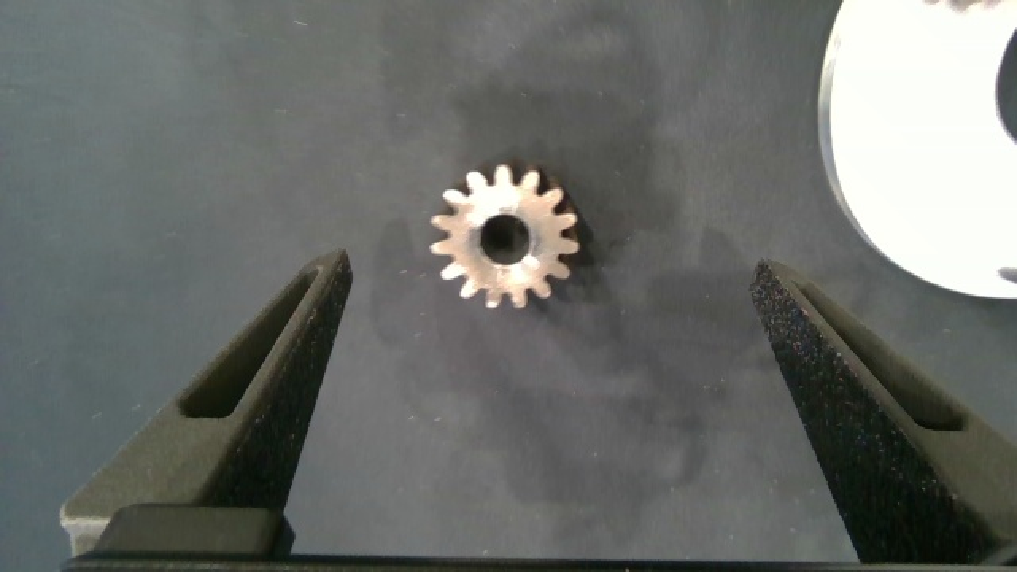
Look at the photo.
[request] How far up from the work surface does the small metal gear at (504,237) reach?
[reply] It's 0.025 m tall.
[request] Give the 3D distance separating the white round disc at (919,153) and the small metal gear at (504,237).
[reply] 0.129 m
